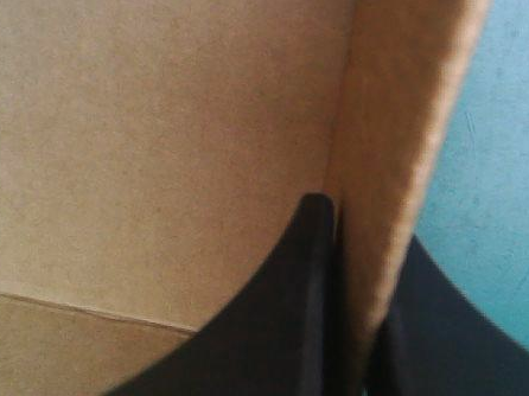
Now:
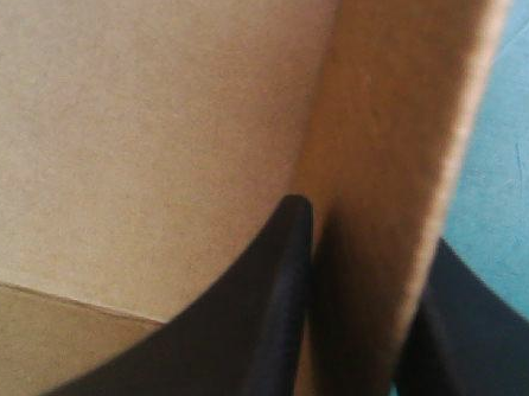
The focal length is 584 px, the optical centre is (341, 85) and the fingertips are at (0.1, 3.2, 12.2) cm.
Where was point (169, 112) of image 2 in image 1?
[152, 118]
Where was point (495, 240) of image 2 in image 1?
[457, 198]
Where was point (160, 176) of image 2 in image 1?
[148, 182]
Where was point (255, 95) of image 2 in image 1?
[240, 96]
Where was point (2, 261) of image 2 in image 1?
out of view
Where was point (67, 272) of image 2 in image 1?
[62, 279]
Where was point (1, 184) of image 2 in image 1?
out of view
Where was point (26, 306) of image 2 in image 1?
[24, 315]
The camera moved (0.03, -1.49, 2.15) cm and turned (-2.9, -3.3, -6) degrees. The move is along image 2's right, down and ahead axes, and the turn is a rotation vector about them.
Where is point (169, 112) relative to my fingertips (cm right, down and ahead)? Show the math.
Match in image 1: (152, 118)
Lens distortion: small
Corrected for the turn = (152, 118) rotated by (2.9, 3.3, 6) degrees = (188, 70)
Shift in y = 70 - 112 = -42 px
Pixels from centre = 70 - 85 = -15 px
Depth = (focal length * move down - pixels from centre * move ahead) / shift = (584 * (-1.49) - (-15) * 2.15) / (-42) = (-870.16 - (-32.25)) / (-42) = -837.91 / (-42) = 20.0 cm
Right of the camera = (x - centre x) * depth / focal length = (169 - 341) * 20.0 / 584 = -5.9 cm
Down from the camera = (y - centre y) * depth / focal length = (112 - 85) * 20.0 / 584 = 0.9 cm
From the fingertips = (right, down, depth) - fingertips = (-5.9, 0.9, 20.0) - (0.1, 3.2, 12.2) = (-6.0, -2.3, 7.8) cm
Would closing now pinch that exact spot? no
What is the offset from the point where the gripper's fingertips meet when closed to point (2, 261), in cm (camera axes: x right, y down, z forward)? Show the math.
Match in image 1: out of view, so can't triangulate
Estimated depth ~ 20.5 cm
Right of the camera ~ -11.7 cm
Down from the camera ~ 6.1 cm
From the fingertips = (right, down, depth) - fingertips = (-11.7, 6.1, 20.5) - (0.1, 3.2, 12.2) = (-11.8, 2.9, 8.3) cm
Would closing now pinch that exact spot? no
